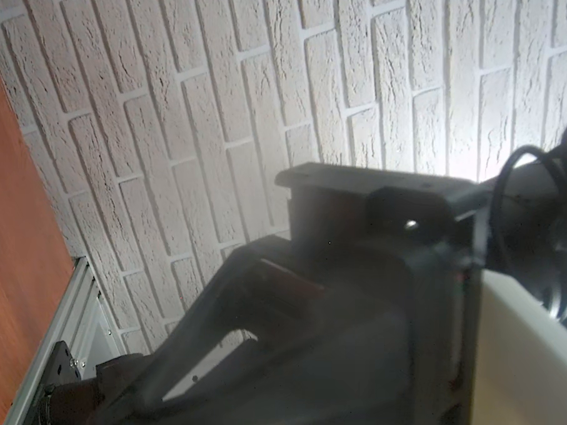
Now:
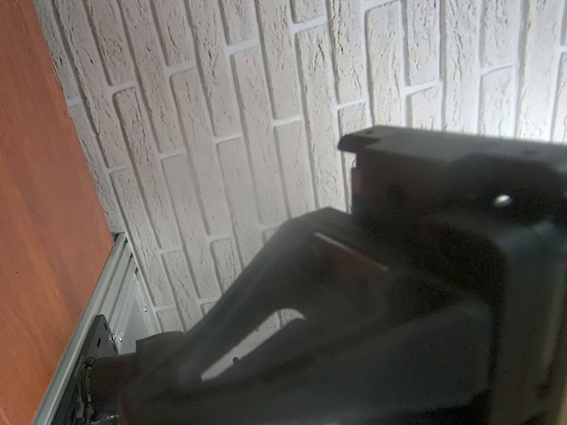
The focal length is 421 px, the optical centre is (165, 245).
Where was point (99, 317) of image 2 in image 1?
[59, 343]
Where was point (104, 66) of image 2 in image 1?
[58, 94]
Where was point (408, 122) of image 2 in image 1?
[350, 141]
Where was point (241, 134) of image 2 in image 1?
[196, 156]
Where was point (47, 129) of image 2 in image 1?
[0, 157]
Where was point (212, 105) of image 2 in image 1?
[166, 130]
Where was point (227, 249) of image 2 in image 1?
[188, 268]
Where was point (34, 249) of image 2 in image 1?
out of view
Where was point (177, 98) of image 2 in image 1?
[132, 123]
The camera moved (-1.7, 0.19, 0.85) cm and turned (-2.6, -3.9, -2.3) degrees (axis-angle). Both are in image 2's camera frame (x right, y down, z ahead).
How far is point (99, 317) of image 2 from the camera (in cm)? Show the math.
Match in image 1: (59, 343)
Lens distortion: small, but non-square pixels can throw off triangulation
Estimated depth ≈ 55.3 cm
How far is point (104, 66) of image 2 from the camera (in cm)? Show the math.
Match in image 1: (58, 94)
Lens distortion: small, but non-square pixels can throw off triangulation
Estimated depth ≈ 62.2 cm
